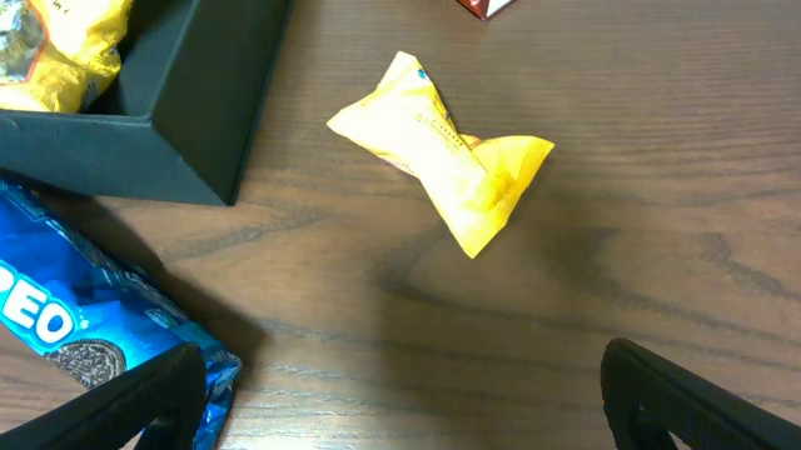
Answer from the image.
Wiping the photo from its right edge toward its left edge, which gets reached sooner, the yellow wrapper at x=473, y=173 or the blue Oreo packet at x=88, y=313? the yellow wrapper
To guide a person at the camera from the yellow wrapper to the blue Oreo packet at x=88, y=313, do I say go right or left? left
